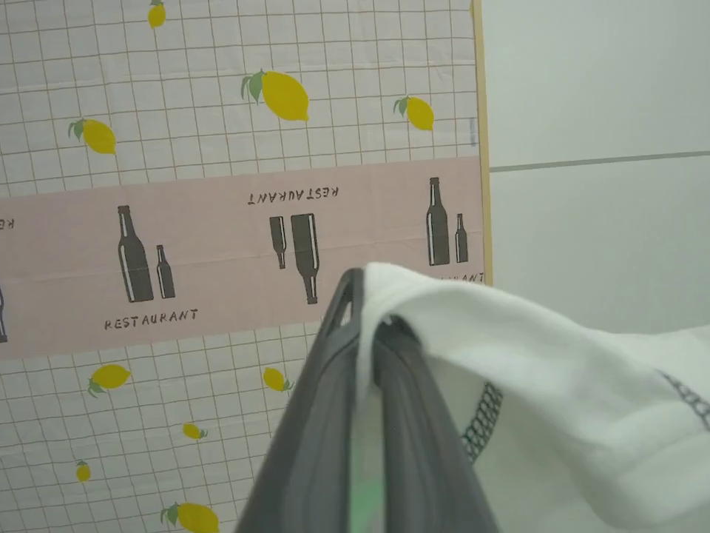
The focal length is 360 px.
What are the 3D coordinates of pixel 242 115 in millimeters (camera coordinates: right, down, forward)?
(-210, -282, 665)

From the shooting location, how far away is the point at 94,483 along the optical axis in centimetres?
75.2

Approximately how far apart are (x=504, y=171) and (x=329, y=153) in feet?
1.550

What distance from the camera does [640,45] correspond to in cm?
88.6

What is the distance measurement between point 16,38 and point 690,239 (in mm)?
1659

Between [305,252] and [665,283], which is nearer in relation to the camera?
[305,252]

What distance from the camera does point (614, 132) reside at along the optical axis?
0.921 meters

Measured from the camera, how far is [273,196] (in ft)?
2.297

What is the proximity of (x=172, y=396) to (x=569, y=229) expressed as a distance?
1037 millimetres

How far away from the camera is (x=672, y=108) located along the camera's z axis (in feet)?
3.070

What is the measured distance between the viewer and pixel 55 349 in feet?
2.262

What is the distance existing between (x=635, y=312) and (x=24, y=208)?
149.8 cm

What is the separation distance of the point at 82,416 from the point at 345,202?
68.3 cm

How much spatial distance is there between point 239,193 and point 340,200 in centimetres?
19.4

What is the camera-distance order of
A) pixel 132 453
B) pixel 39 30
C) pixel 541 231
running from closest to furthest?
1. pixel 39 30
2. pixel 132 453
3. pixel 541 231

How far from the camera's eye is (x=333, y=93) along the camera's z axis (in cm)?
68.3

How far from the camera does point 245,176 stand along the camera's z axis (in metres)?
0.686

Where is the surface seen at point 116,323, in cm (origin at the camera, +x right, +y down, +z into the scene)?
(-46.3, 11.0, 69.8)

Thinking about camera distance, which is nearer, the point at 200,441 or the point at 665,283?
the point at 200,441

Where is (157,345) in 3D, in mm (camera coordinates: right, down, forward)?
(-392, 156, 718)

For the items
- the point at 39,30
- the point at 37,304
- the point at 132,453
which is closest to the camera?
the point at 39,30

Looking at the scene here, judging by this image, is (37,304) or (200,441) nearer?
(37,304)

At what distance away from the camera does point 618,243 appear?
998mm
